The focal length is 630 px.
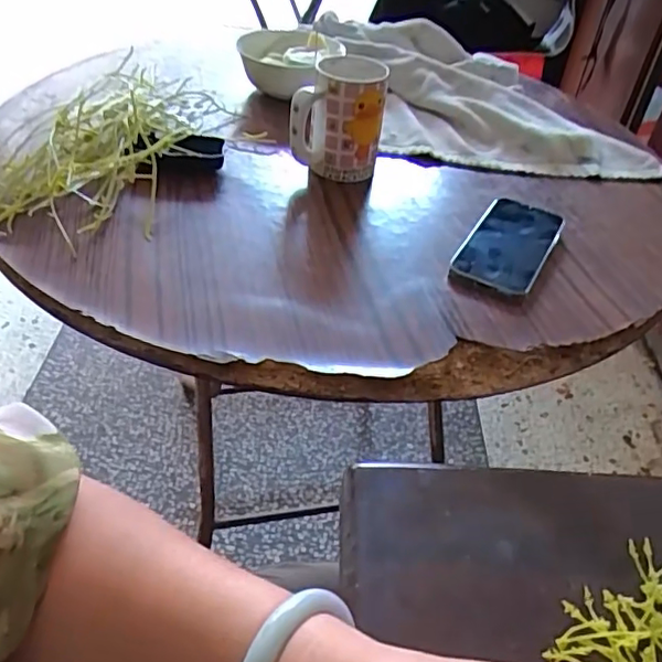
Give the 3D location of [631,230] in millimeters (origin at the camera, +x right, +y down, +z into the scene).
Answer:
(345, -116, 721)

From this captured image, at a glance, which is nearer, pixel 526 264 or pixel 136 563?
pixel 136 563

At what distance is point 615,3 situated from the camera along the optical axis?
205.0 cm

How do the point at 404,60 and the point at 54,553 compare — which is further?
the point at 404,60

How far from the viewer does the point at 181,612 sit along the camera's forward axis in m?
0.26

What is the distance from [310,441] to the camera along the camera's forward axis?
1428 mm

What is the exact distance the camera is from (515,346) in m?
0.55

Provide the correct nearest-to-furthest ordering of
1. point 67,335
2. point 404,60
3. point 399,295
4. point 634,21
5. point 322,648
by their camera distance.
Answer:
point 322,648 → point 399,295 → point 404,60 → point 67,335 → point 634,21

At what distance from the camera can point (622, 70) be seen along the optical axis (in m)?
2.04

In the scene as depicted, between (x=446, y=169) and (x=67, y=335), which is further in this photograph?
(x=67, y=335)

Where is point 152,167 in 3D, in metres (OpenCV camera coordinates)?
(-0.190, -0.175, 0.669)

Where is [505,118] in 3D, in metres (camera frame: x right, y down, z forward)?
(0.251, -0.305, 0.902)

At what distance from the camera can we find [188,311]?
54.8 centimetres

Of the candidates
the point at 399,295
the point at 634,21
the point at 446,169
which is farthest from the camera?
the point at 634,21

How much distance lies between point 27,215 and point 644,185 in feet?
2.41

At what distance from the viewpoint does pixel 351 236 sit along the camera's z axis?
0.66m

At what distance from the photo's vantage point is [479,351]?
1.779 ft

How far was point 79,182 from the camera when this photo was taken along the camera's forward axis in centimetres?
65.5

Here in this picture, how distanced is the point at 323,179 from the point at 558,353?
35.2 cm

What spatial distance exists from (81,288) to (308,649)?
406 millimetres

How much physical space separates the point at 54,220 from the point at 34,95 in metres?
0.36

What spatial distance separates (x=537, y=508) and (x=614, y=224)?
480 millimetres

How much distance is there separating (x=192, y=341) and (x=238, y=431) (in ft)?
3.13
